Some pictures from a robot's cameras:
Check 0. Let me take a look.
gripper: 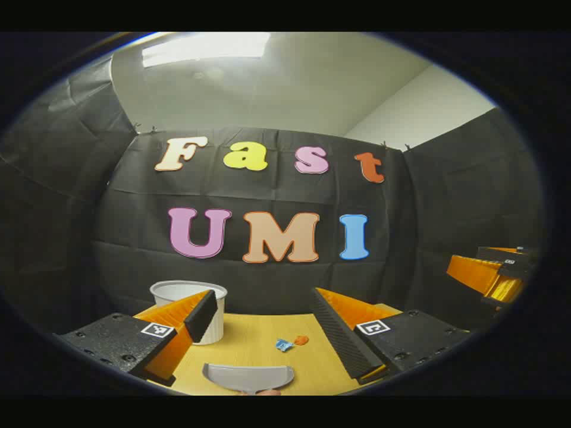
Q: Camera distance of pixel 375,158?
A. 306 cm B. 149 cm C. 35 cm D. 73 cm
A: D.
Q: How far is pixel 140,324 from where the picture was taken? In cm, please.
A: 5 cm
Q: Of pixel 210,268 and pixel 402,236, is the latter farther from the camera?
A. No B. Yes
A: B.
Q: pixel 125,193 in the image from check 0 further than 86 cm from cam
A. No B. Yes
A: A.
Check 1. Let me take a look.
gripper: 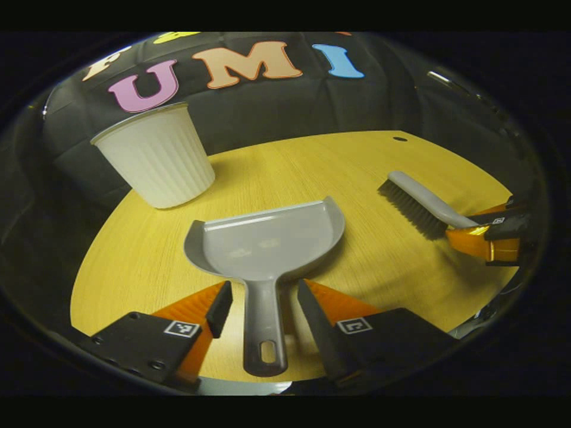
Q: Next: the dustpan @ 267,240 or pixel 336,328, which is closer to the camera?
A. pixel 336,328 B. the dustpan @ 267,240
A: A.
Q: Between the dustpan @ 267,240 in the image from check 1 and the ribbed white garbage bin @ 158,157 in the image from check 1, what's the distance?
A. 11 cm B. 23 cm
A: B.
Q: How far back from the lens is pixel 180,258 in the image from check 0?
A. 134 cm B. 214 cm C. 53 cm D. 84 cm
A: C.
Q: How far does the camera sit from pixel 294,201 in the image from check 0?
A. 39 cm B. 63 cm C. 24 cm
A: B.
